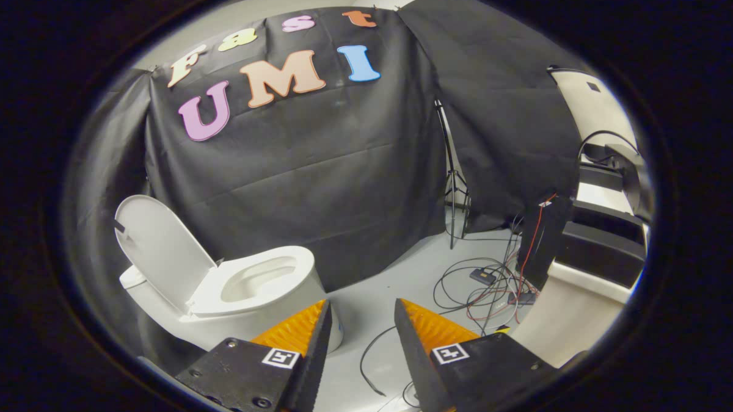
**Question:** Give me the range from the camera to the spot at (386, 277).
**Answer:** 0.965 m

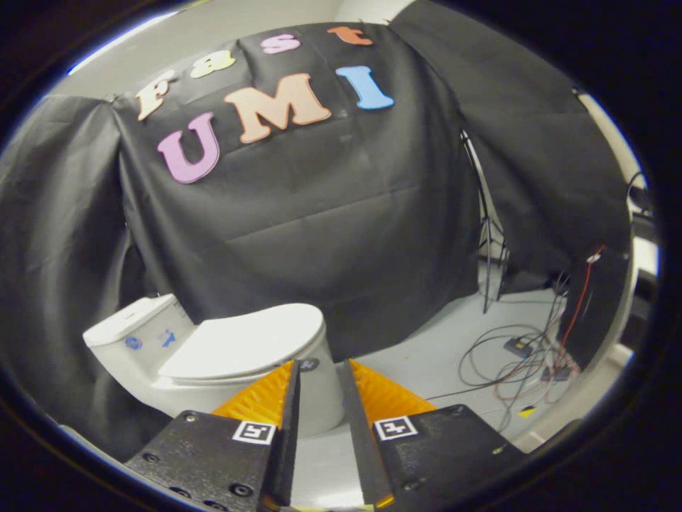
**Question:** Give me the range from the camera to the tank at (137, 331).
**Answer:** 0.355 m

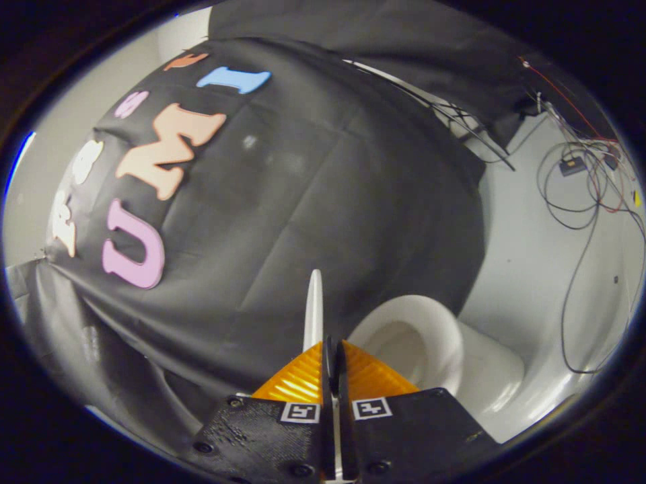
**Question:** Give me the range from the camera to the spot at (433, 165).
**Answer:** 0.578 m

